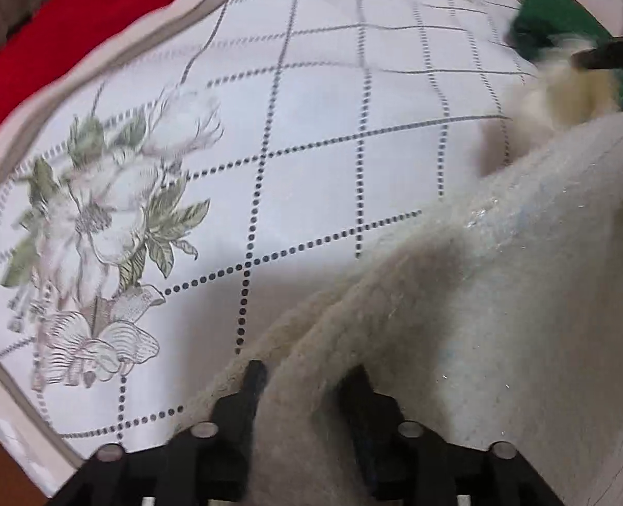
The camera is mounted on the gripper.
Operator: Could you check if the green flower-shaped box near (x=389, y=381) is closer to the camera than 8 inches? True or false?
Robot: I'd need a view that shows the green flower-shaped box, and this one doesn't.
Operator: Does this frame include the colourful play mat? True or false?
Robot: false
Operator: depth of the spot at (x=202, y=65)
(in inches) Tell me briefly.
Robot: It's about 6.9 inches away.
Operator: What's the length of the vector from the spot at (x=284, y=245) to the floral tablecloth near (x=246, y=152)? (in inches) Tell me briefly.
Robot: That's roughly 2.2 inches.
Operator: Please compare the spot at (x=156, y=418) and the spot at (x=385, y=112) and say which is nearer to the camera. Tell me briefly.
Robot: It's the spot at (x=156, y=418).
